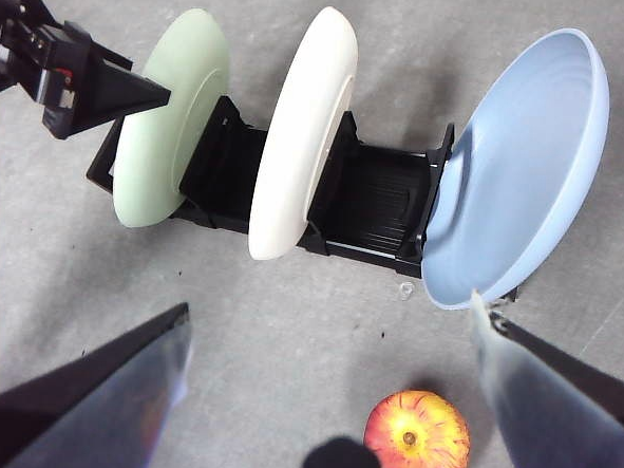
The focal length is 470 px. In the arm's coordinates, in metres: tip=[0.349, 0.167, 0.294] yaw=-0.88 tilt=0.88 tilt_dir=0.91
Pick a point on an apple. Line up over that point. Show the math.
Apple: pixel (416, 432)
Where the gripper would land: (410, 410)
Gap right in the picture ≈ 0.003 m
Gap up in the picture ≈ -0.013 m
Picture right, in the arm's axes = (cos(yaw), sin(yaw)) = (cos(-0.88), sin(-0.88)) = (0.637, -0.771)
Picture up, in the arm's axes = (-sin(yaw), cos(yaw)) = (0.771, 0.637)
Move = gap right * picture right + gap up * picture up = 0.003 * (0.637, -0.771) + (-0.013) * (0.771, 0.637) = (-0.008, -0.011) m
Goal = tip + move = (0.349, 0.167) + (-0.008, -0.011) = (0.341, 0.156) m
Distance to move = sqrt((-0.008)^2 + (-0.011)^2) = 0.014 m
Already lined up (within 0.02 m)? 0.014 < 0.02, so yes
